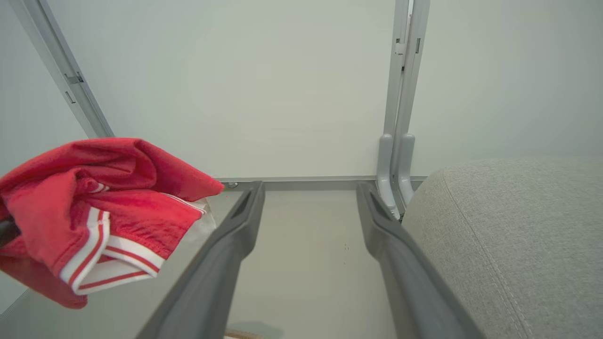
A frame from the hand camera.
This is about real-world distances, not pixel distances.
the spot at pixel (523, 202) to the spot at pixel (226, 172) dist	80.7 cm
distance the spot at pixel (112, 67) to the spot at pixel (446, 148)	106.0 cm
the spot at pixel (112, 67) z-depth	68.7 cm
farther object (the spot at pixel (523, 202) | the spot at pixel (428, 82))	The spot at pixel (428, 82)
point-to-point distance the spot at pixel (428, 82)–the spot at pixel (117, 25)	87.6 cm
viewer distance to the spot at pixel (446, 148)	71.3 cm
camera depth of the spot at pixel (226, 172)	86.4 cm
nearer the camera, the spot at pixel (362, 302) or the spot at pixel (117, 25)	The spot at pixel (362, 302)
